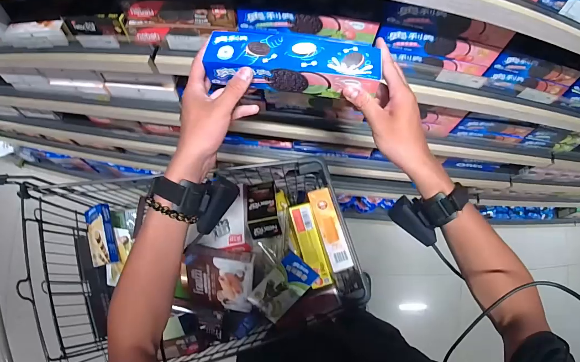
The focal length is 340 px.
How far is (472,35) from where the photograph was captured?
1.383 feet

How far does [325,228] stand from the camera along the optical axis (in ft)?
2.510

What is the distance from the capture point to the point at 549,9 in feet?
1.047

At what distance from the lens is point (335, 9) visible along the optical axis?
0.431 m

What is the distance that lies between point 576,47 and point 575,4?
8.5 centimetres

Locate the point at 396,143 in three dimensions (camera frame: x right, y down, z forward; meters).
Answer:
(0.116, -0.039, 0.356)

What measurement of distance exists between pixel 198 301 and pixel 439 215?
2.029 ft

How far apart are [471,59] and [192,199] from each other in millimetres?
469

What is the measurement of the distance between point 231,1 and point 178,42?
5.27 inches

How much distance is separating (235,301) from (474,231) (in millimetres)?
583

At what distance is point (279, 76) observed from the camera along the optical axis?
0.380 metres

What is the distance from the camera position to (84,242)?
760mm

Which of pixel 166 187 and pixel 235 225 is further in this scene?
pixel 235 225

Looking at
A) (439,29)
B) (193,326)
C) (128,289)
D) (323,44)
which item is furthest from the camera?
(193,326)

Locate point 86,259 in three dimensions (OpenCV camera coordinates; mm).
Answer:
(-518, 213, 742)

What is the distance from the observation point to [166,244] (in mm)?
342

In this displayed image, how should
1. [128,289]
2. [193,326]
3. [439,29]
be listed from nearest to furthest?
[128,289]
[439,29]
[193,326]

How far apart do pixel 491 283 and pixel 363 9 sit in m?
0.399

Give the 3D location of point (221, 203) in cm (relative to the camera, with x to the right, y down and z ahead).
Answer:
(-8.1, 2.7, 39.7)

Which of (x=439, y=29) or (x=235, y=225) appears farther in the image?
(x=235, y=225)

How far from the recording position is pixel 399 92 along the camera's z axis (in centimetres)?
35.6

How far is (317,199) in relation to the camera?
0.778 m
